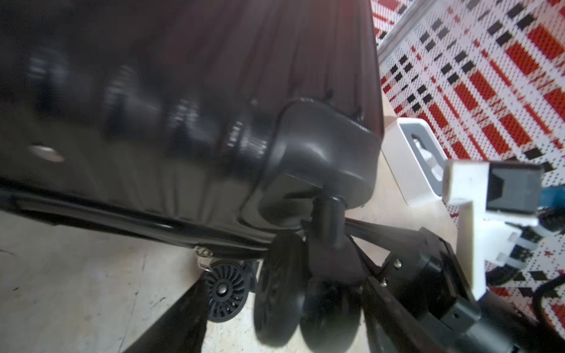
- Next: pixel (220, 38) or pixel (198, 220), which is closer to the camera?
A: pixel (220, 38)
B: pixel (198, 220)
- A: pixel (220, 38)
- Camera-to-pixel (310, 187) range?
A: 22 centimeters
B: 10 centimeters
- B: 10 centimeters
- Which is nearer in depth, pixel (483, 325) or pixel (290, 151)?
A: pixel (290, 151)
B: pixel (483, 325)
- A: pixel (290, 151)
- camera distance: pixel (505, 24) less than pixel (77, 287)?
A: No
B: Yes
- A: No
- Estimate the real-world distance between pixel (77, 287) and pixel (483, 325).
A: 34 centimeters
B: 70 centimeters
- A: 34 centimeters
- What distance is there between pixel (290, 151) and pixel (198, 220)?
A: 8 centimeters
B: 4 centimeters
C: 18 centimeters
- A: 8 centimeters
